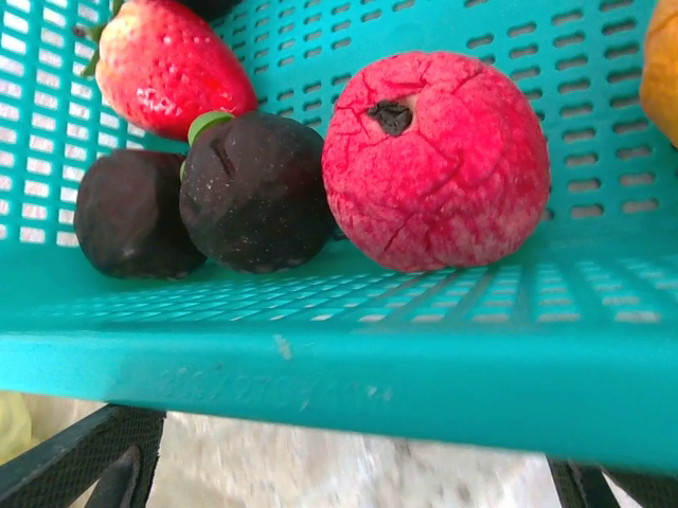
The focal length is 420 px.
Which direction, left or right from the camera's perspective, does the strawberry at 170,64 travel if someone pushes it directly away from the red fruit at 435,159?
left
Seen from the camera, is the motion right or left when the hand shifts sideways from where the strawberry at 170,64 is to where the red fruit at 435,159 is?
right
